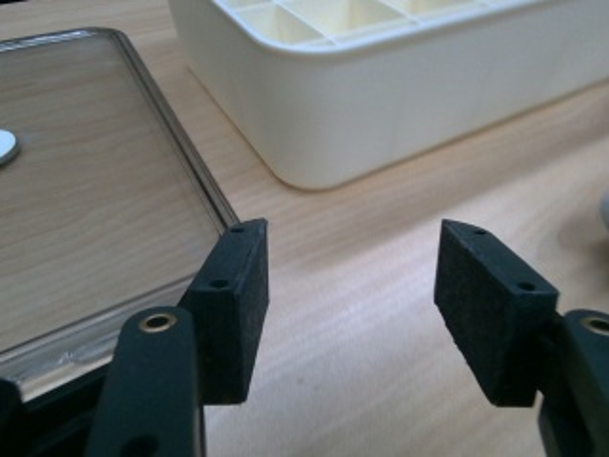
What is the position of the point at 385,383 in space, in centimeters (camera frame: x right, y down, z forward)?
(2.8, 5.4, 14.4)

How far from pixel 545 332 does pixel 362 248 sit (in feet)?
0.385

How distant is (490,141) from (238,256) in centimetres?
20.6

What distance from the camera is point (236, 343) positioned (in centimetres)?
7.4

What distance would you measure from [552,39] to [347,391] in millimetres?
207

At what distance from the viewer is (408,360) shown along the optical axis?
14.9 centimetres

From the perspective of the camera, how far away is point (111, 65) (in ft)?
0.993

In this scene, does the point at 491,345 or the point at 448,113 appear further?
the point at 448,113

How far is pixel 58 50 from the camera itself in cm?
32.0

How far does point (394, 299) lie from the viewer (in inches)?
6.58

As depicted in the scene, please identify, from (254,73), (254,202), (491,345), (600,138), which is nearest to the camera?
(491,345)

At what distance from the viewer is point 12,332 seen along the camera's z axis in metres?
0.157

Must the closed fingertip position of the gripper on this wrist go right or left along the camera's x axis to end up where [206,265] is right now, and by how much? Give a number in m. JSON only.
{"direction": "left", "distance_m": 0.031}

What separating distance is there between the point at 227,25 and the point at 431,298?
0.148 meters

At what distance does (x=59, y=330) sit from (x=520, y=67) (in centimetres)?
24.9

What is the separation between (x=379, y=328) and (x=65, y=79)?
275 millimetres

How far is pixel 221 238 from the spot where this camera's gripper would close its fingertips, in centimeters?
3.7

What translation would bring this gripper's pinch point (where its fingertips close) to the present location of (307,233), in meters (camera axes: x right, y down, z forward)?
(-0.011, -0.005, 0.079)

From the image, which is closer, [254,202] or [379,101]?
[379,101]

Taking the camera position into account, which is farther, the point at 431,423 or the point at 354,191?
the point at 354,191

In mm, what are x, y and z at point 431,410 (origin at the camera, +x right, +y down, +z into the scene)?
(43, 61, 138)

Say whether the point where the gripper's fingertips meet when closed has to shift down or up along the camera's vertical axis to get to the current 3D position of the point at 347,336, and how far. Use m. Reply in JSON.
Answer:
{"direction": "down", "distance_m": 0.033}

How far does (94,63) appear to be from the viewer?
0.304 metres

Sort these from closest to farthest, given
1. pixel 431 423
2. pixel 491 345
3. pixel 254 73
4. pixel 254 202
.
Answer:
pixel 491 345 < pixel 431 423 < pixel 254 73 < pixel 254 202

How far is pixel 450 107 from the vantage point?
209 millimetres

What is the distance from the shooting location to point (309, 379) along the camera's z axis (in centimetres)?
14.5

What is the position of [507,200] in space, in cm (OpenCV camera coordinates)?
(10.2, -1.4, 20.6)
